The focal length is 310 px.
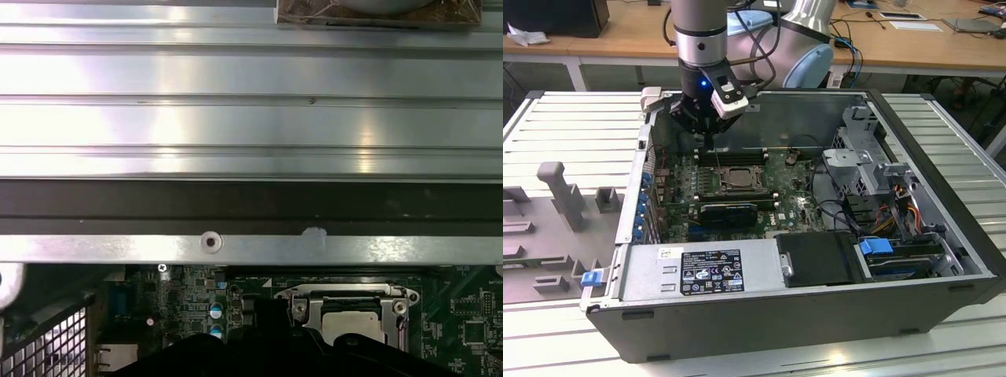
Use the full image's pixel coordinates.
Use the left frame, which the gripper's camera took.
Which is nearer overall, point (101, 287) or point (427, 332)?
point (101, 287)

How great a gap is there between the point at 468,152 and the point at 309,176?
13.3cm

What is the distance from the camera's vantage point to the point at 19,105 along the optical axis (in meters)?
0.24

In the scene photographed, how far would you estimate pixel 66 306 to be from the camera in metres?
0.13

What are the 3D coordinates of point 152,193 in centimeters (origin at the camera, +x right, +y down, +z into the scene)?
(-2.1, 0.0, 6.8)

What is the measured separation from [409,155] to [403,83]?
58 mm

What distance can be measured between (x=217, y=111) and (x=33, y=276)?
0.627 ft

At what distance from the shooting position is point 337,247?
2.74 inches

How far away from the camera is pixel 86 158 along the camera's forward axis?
9.63 inches

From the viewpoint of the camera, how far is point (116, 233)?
0.224 feet

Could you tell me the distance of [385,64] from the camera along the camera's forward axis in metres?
0.25

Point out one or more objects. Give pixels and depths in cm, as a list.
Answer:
- cover (310,310): 21.1 cm

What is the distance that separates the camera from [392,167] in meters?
0.25

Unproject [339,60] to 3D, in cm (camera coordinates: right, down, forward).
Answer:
(7.2, -10.6, 24.8)

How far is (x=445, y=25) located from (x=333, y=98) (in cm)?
10.2

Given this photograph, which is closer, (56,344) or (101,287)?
(56,344)

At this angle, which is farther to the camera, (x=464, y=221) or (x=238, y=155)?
(x=238, y=155)

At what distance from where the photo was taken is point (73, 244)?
2.69 inches
